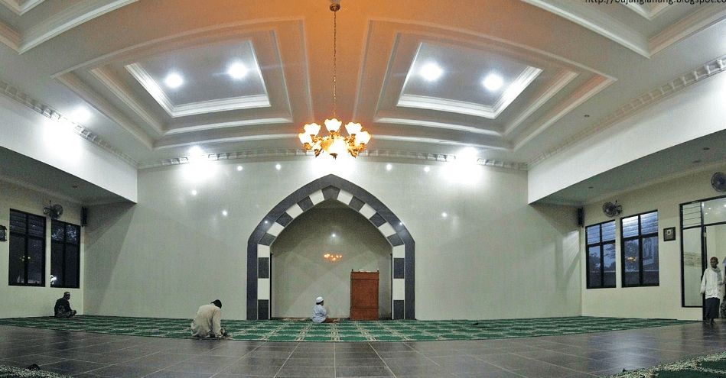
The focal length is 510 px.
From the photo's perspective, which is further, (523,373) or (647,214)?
(647,214)

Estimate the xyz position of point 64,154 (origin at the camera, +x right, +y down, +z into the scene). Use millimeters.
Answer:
(-4415, -509, 7547)

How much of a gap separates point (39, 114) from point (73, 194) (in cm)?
286

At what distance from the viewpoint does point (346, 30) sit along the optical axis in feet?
18.1

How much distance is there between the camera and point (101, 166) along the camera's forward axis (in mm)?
8578

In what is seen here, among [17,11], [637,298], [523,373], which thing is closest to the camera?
[523,373]

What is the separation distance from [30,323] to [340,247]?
538cm

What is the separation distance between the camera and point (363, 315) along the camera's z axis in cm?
938

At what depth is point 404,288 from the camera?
9258mm

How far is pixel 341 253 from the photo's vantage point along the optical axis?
411 inches

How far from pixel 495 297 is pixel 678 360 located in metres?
5.63

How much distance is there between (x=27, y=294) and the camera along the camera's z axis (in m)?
8.60

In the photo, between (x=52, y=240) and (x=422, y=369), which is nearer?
(x=422, y=369)

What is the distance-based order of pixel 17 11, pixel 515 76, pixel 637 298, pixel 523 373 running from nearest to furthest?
pixel 523 373 → pixel 17 11 → pixel 515 76 → pixel 637 298

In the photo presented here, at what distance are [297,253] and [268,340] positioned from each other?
16.0ft

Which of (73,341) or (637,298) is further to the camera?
(637,298)

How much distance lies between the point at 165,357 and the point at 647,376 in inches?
144

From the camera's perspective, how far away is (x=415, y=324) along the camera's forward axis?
7871 mm

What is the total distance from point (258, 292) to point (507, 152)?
5138 millimetres

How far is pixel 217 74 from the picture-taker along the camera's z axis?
6.75 metres

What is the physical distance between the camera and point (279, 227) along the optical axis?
9375mm

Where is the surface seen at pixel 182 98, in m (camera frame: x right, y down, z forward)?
(-2.68, -1.35, 7.57)

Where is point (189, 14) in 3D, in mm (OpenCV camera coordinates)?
(-1717, -1725, 5043)
